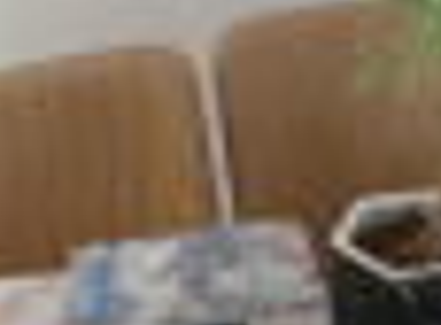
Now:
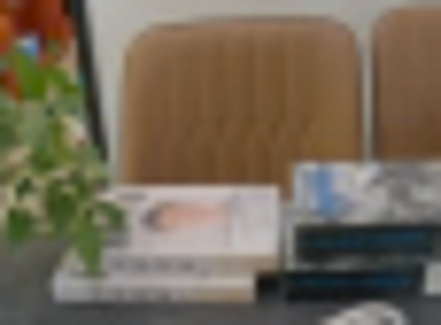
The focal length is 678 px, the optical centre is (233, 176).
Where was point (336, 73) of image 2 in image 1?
[171, 110]
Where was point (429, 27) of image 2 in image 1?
[282, 38]
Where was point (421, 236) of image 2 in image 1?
out of view
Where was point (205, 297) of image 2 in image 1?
out of view
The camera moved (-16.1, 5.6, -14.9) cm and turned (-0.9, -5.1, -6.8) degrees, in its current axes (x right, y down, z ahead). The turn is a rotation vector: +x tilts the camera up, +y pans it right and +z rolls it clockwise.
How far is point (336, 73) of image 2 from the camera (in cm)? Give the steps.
Same point in image 1: (171, 110)
Lens distortion: small
With the camera's turn undone = (171, 110) rotated by (0.9, 5.1, 6.8) degrees = (240, 96)
Shift in x = 240 - 336 = -96 px
Pixels from centre = 240 - 233 = 7 px
Depth = (focal length * move right - pixels from centre * move ahead) / shift = (678 * (-16.1) - 7 * (-14.9)) / (-96) = (-10915.8 - (-104.3)) / (-96) = -10811.5 / (-96) = 112.6 cm
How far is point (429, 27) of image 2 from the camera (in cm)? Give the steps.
Same point in image 1: (282, 38)
Lens distortion: too large to triangulate
Estimated depth: about 116.0 cm
